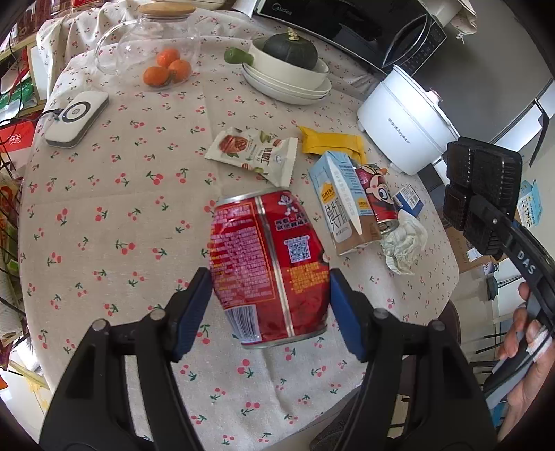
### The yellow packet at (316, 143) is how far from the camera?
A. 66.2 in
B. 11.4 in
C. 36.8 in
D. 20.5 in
B

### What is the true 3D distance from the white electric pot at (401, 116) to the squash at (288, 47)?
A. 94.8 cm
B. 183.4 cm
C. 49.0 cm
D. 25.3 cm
D

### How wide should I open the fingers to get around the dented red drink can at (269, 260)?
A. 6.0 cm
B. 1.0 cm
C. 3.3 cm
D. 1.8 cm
A

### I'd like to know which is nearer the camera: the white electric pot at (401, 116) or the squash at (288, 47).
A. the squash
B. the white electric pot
A

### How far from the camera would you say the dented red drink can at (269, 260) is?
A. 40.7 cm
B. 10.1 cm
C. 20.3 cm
B

